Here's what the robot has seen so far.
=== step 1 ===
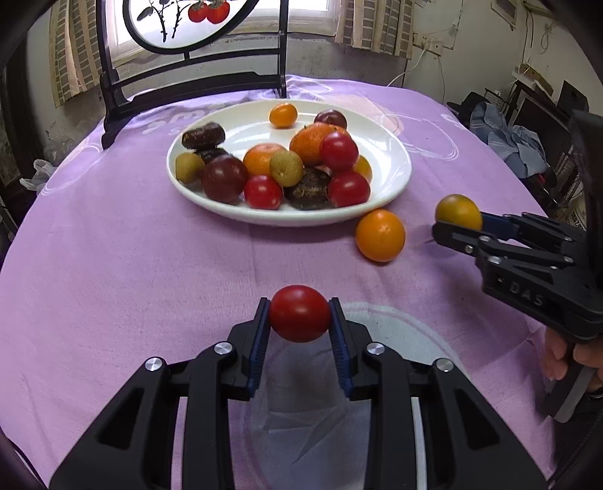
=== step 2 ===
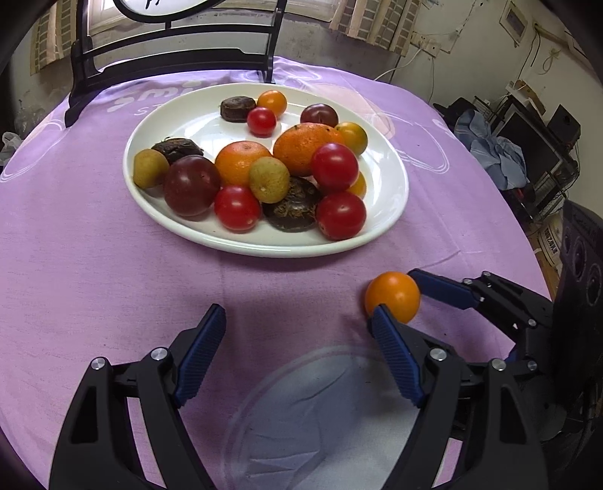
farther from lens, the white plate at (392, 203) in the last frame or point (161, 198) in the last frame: The white plate at (392, 203) in the last frame
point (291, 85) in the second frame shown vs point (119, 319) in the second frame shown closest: Point (119, 319) in the second frame shown
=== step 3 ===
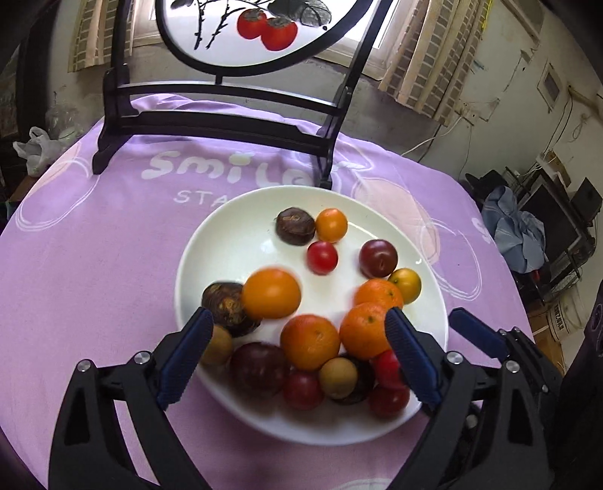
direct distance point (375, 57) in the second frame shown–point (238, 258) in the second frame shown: 111.2 centimeters
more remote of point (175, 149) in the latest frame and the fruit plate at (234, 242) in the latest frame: Point (175, 149) in the latest frame
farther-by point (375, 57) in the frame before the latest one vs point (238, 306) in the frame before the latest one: 60.2 centimeters
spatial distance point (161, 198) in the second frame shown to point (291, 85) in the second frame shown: 31.3 centimeters
